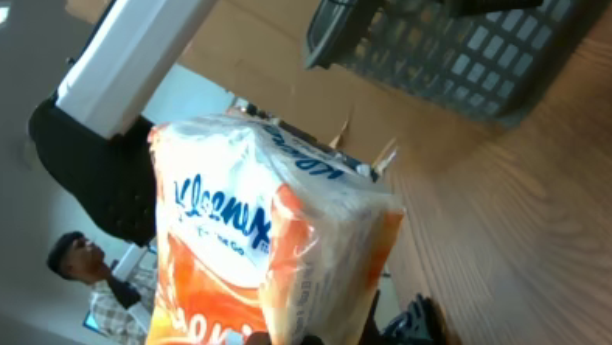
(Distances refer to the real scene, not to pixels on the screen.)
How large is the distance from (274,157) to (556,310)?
440 mm

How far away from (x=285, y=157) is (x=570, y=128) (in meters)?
0.534

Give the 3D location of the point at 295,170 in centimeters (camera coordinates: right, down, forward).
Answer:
(-0.2, 0.0, 10.5)

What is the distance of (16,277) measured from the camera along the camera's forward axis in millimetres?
3892

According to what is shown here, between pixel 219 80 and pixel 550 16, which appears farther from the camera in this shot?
pixel 219 80

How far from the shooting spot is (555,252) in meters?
0.494

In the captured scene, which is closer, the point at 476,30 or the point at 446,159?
the point at 476,30

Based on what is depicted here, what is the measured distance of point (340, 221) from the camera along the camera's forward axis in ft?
0.305

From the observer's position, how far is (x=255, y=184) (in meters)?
0.104

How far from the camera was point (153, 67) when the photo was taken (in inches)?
14.14

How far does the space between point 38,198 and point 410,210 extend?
363.4 cm

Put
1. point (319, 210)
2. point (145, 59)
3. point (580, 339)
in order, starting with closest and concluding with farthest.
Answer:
point (319, 210), point (145, 59), point (580, 339)

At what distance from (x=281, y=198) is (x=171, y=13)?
0.284 meters

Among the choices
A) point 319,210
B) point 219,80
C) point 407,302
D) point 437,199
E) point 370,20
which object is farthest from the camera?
point 219,80

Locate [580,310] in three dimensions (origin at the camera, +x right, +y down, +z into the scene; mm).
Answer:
(235, 118, 436)

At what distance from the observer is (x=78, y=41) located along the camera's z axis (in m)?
3.408

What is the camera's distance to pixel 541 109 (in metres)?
0.619

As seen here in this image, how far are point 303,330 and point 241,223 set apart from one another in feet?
0.087

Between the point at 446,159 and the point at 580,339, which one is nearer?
the point at 580,339

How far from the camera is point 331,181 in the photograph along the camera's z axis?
104 millimetres

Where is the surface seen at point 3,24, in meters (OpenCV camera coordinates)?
(-1.881, -0.924, 3.071)

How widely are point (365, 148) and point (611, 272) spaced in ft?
2.002

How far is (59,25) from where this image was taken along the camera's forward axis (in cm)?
336.0
